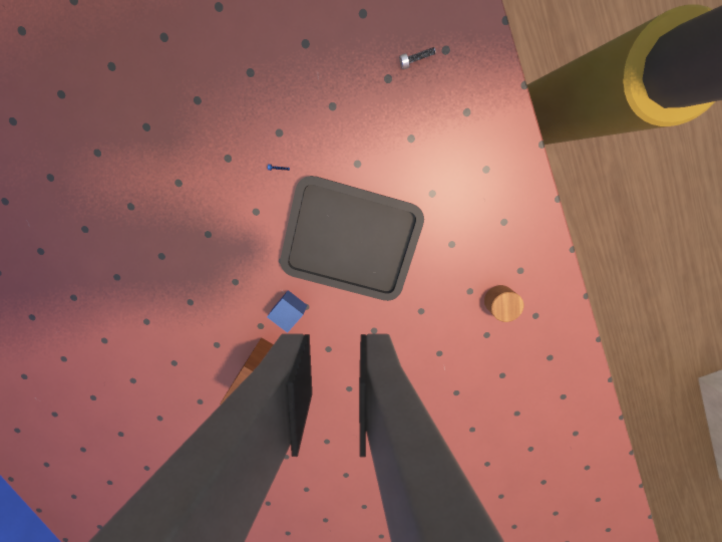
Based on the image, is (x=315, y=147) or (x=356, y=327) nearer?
(x=315, y=147)

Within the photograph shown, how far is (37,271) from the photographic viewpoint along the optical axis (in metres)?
0.36

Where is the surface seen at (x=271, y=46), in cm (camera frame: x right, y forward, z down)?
(-7.7, 30.1, -19.3)

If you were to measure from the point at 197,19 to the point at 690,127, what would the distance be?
4.670 ft

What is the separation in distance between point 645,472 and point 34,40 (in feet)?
6.96

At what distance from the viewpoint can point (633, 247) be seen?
1.19 metres

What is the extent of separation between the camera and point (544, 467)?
42.2cm

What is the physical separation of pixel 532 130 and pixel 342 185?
180 millimetres

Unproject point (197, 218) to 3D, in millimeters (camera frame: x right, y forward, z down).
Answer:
(-160, 341, -51)

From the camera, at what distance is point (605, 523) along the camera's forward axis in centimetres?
44.5

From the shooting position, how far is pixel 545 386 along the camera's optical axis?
0.39 m

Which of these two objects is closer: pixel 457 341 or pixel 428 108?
pixel 428 108

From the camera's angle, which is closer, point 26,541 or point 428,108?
point 428,108

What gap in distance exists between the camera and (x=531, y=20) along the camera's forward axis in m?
1.01

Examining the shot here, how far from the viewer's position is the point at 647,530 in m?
0.45

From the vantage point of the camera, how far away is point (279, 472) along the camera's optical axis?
16.72 inches

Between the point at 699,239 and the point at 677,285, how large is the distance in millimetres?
167
